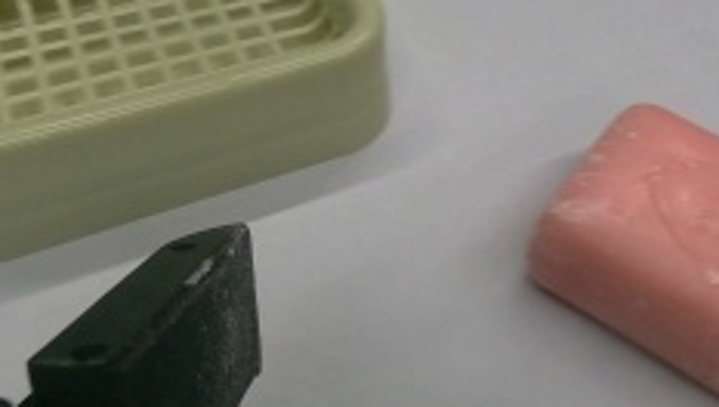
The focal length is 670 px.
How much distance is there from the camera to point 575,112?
19.8cm

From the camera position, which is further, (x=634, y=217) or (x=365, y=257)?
(x=365, y=257)

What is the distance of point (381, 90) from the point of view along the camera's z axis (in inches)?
7.23

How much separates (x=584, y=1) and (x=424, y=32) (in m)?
0.061

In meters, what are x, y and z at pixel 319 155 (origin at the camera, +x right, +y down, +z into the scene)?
(-0.010, -0.013, 0.185)

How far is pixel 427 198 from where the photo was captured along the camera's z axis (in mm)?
179

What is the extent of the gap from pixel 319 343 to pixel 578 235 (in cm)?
6.3

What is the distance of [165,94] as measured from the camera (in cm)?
15.8

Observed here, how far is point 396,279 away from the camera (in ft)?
0.538

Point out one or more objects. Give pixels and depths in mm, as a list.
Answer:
- pink soap bar [692, 232]: 134 mm
- pale green soap dish [106, 164]: 162 mm

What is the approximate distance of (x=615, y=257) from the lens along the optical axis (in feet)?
0.440

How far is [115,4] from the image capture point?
0.673 ft

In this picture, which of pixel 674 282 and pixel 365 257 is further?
pixel 365 257

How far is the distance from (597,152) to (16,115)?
142 mm

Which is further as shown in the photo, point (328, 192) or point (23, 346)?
point (328, 192)

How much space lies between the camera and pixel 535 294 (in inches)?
6.30

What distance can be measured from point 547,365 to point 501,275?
25 millimetres

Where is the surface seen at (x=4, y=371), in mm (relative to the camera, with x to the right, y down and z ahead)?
(-75, 36, 153)
